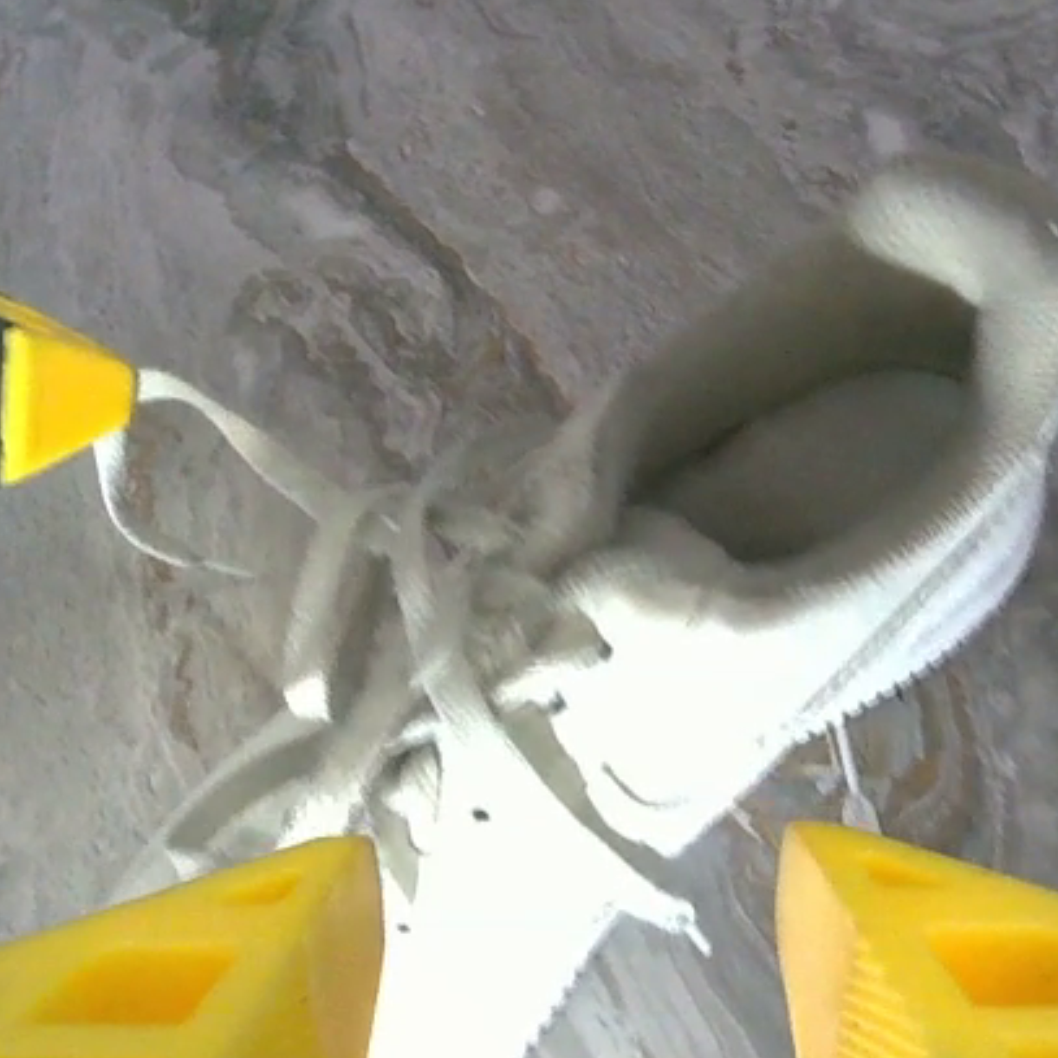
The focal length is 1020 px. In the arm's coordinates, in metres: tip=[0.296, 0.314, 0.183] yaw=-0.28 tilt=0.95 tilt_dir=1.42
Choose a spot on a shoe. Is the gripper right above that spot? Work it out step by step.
Shoe: at (609, 609)
Spot straight below the gripper: (711, 972)
Gap right in the image ≈ -0.003 m
Gap up in the image ≈ 0.048 m
Image right, in the arm's axes = (cos(yaw), sin(yaw)) = (cos(-0.28), sin(-0.28)) = (0.961, -0.276)
Image up, in the arm's axes = (-sin(yaw), cos(yaw)) = (0.276, 0.961)
Move = gap right × image right + gap up × image up = -0.003 × (0.961, -0.276) + 0.048 × (0.276, 0.961) = (0.010, 0.047) m
Goal = tip + move = (0.296, 0.314) + (0.010, 0.047) = (0.306, 0.361) m
Distance to move = √(0.010² + 0.047²) = 0.048 m
Lined up (within 0.02 m)? 0.048 ≥ 0.02, so no
